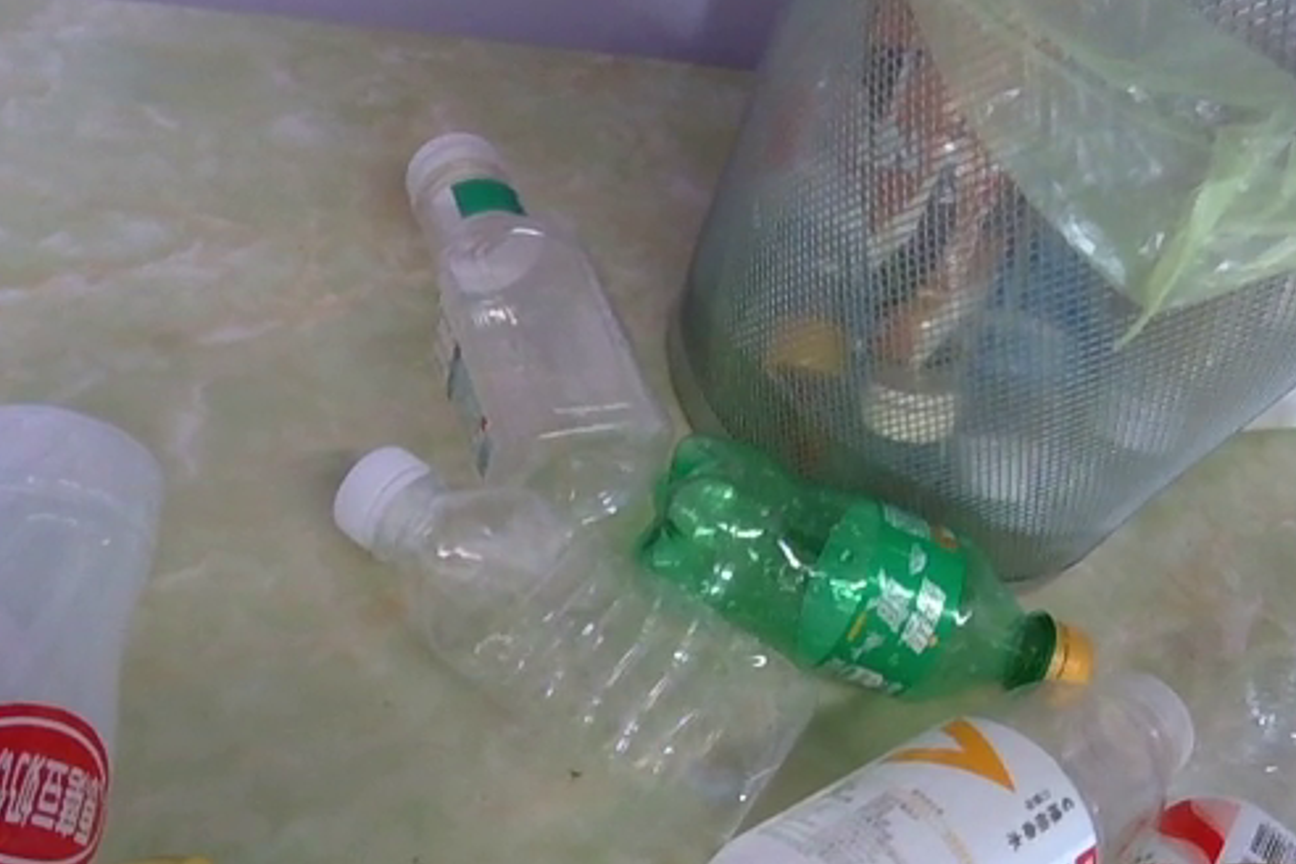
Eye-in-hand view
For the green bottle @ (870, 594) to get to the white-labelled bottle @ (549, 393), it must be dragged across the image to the left.
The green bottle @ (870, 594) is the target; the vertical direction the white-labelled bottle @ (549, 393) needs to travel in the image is down.
